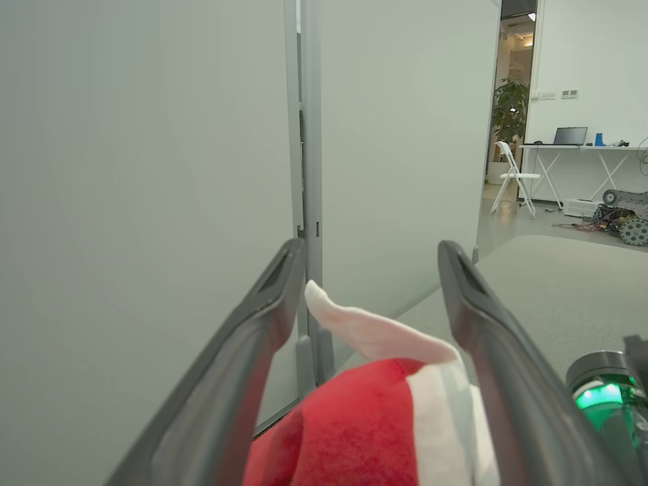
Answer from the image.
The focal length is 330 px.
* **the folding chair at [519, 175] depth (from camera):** 347.6 cm
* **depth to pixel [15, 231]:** 40.9 cm
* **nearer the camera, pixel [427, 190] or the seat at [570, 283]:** The seat at [570, 283]
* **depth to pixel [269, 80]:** 60.4 cm
